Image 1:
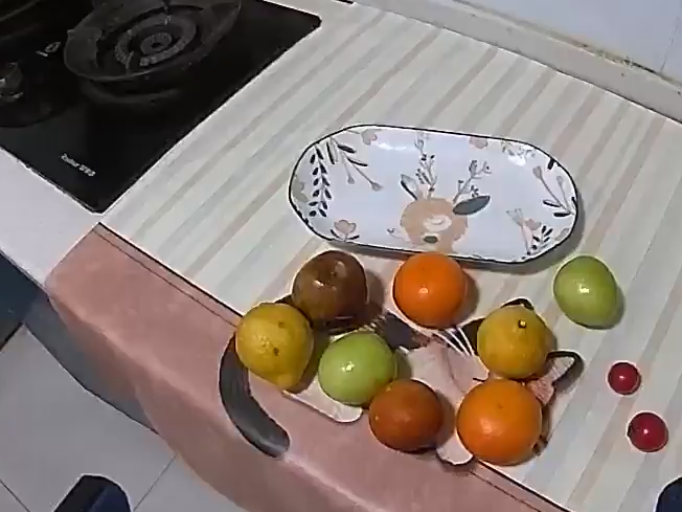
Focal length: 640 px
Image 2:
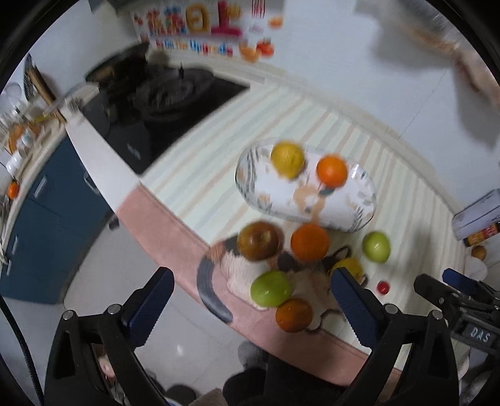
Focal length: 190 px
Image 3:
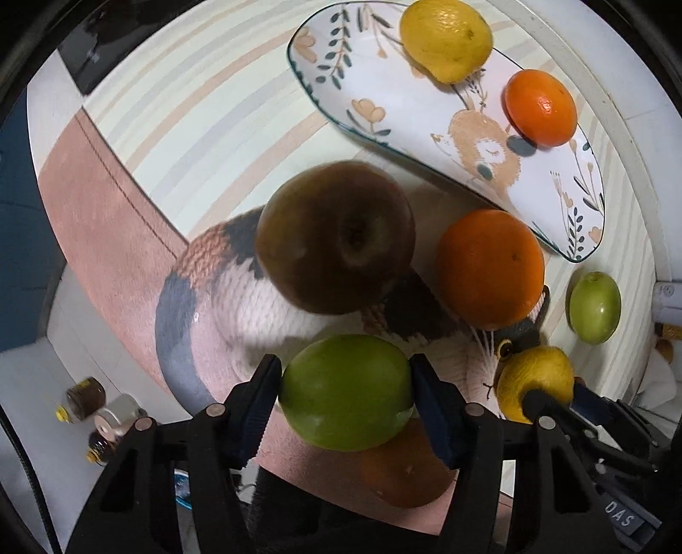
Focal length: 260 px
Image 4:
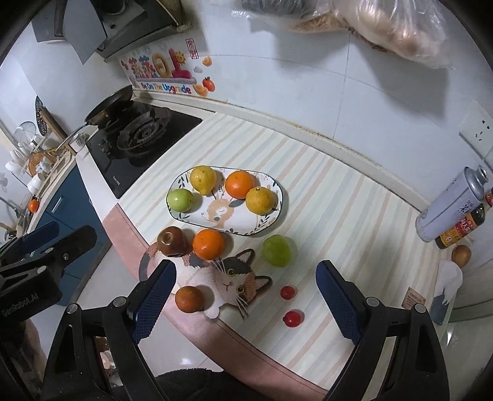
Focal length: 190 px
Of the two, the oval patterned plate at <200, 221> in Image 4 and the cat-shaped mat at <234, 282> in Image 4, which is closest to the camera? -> cat-shaped mat
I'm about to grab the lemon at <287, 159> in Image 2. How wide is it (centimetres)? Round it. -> 6
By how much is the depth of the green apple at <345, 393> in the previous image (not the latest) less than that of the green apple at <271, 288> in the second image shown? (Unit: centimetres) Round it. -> 16
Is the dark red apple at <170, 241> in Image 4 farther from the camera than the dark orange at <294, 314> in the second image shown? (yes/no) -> yes
